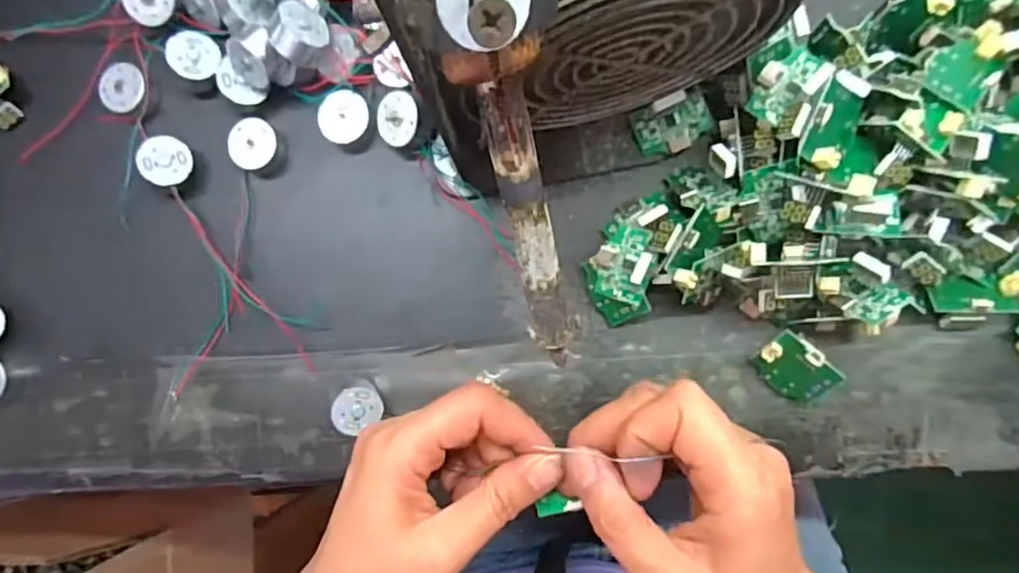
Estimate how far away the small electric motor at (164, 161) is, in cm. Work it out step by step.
Endpoints: (134, 161), (194, 161)
Actual size: about 2.9 cm
Size in the image = 194 - 134 = 60 px
Focal length: about 630 px
Depth = focal length * actual size / size in the image = 630 * 2.9 / 60 = 30.4 cm
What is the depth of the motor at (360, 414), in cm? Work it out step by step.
Endpoints: (330, 410), (385, 410)
Actual size: about 2.5 cm
Size in the image = 385 - 330 = 55 px
Depth = focal length * actual size / size in the image = 630 * 2.5 / 55 = 28.6 cm
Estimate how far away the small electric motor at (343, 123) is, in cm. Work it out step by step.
Endpoints: (343, 89), (343, 149)
Actual size: about 2.8 cm
Size in the image = 149 - 89 = 60 px
Depth = focal length * actual size / size in the image = 630 * 2.8 / 60 = 29.4 cm
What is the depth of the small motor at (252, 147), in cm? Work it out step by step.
Endpoints: (252, 116), (252, 171)
Actual size: about 2.6 cm
Size in the image = 171 - 116 = 55 px
Depth = focal length * actual size / size in the image = 630 * 2.6 / 55 = 29.8 cm
